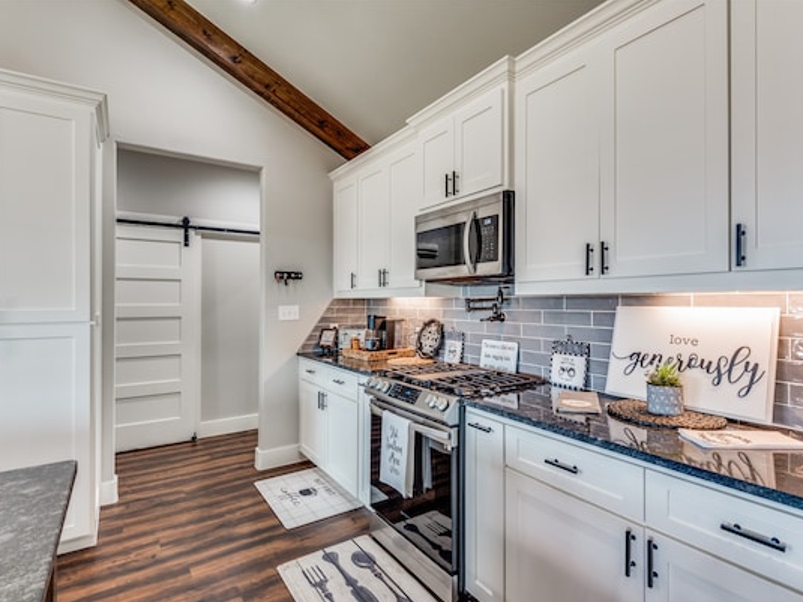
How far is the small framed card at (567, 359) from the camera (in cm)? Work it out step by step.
Endpoints: (569, 336), (569, 388)
Physical span ≈ 26.6 cm
Span in the image = 388 - 336 = 52 px
Focal length ≈ 430 px
Distance = focal length * physical span / span in the image = 430 * 26.6 / 52 = 220.0 cm
